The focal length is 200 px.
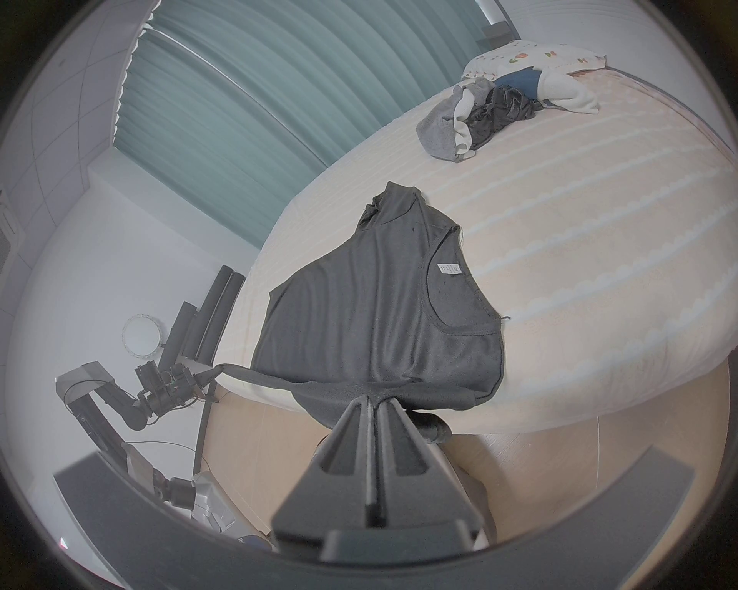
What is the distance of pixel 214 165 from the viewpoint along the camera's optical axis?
1.493 m

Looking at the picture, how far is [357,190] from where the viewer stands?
65.0cm

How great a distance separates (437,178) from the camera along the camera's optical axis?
1.306ft

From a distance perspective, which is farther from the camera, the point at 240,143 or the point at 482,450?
the point at 240,143

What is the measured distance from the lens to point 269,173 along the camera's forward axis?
1.647 meters

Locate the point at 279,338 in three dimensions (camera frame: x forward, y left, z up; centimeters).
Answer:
(48.9, 23.3, -11.5)

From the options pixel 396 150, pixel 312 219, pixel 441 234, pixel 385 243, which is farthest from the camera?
pixel 312 219

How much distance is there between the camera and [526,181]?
24.8cm

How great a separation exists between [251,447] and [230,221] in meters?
2.475

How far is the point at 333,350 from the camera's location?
1.115ft

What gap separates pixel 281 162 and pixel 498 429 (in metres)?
2.169

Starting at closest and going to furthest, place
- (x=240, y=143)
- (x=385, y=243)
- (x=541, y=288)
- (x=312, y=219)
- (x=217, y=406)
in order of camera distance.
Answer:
1. (x=541, y=288)
2. (x=385, y=243)
3. (x=312, y=219)
4. (x=240, y=143)
5. (x=217, y=406)

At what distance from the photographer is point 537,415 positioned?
0.144 m

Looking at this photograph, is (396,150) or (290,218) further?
(290,218)

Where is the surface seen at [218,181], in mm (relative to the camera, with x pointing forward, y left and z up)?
(1662, 1624, 1218)

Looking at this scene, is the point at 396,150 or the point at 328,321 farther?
the point at 396,150

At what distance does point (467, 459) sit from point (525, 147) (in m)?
0.766

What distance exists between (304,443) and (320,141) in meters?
2.092

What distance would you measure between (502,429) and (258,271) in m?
1.159

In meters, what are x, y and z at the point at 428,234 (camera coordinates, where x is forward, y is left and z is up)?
(0.325, -0.103, 0.103)

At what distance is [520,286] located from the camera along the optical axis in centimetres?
19.8

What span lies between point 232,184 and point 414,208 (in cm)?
228.0

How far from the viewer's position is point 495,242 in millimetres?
245
